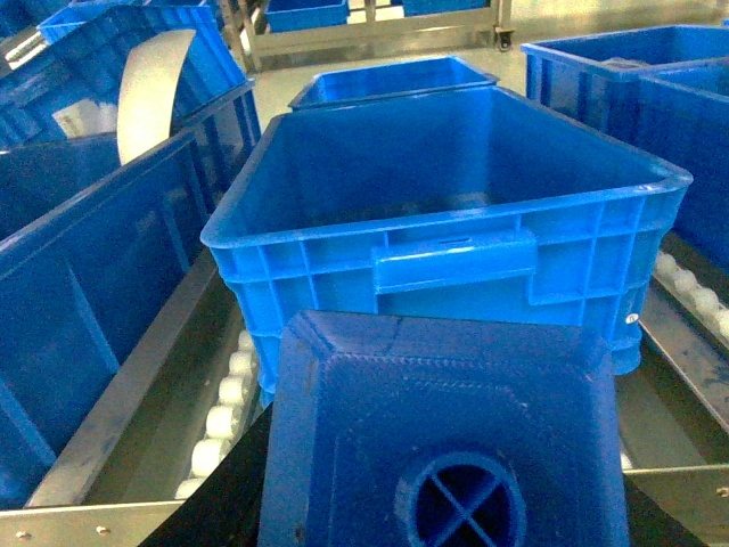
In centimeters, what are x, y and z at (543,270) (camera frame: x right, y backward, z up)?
(11.3, -30.7, 0.9)

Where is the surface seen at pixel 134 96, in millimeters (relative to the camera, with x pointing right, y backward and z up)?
(-318, -605, 250)

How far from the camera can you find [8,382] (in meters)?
0.312

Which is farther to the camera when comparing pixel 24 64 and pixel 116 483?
pixel 24 64

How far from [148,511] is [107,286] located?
8.68 inches

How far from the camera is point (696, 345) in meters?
0.361

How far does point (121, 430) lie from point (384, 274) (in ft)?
0.818

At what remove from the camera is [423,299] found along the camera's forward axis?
314mm

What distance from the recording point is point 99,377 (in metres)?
0.409

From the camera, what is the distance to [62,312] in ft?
1.201

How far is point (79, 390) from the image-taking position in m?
0.381

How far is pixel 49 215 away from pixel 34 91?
1.459 ft

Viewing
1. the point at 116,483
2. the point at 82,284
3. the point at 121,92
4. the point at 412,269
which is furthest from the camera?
the point at 121,92

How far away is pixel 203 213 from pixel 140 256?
18.7 centimetres

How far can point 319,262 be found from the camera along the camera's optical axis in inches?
11.43

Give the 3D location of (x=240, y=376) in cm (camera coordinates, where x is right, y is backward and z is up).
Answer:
(-12.7, -43.3, -8.8)

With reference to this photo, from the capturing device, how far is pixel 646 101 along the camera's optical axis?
58.9 centimetres

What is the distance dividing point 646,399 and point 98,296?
0.482 m

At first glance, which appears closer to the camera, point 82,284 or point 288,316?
point 288,316

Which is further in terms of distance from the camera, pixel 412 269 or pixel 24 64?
pixel 24 64

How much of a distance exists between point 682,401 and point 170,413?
0.423m

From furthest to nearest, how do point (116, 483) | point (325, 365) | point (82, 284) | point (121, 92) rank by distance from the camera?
point (121, 92) → point (82, 284) → point (116, 483) → point (325, 365)

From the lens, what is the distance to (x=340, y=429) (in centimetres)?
6.0
